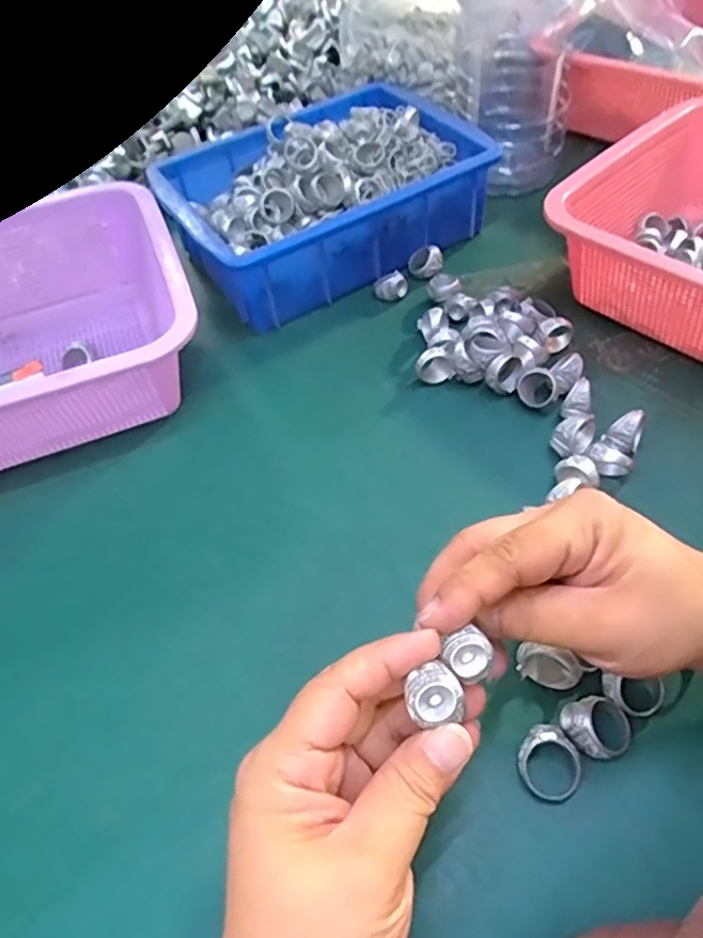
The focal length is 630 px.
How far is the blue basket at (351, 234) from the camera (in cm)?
52.6
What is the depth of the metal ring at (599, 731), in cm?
28.6
